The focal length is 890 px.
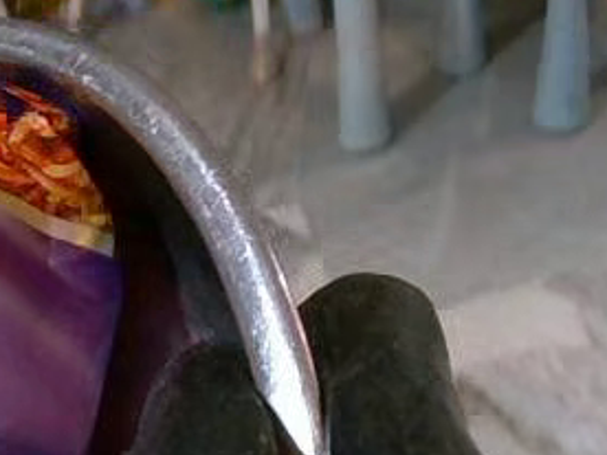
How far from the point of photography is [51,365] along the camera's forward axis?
0.104 m

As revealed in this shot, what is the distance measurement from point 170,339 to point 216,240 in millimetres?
25

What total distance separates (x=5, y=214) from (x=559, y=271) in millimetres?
1120

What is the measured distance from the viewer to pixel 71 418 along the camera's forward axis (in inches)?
4.04

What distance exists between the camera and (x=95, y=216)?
115 mm

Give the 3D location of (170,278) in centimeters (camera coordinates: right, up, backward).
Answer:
(-1.7, -0.7, -11.5)

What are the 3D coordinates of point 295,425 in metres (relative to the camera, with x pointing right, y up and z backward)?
(-0.001, -0.016, -0.072)

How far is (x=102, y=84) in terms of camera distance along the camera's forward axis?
11.1cm

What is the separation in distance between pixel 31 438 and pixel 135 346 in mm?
20

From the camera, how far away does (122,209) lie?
0.392 ft

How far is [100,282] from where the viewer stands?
0.112 metres

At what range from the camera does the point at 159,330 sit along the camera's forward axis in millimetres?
114

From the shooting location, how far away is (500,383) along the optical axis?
1.046m

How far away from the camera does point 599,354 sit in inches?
41.54

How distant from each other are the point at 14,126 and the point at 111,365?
3.4cm

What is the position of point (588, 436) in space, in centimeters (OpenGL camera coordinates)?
(30.6, -22.6, -97.6)
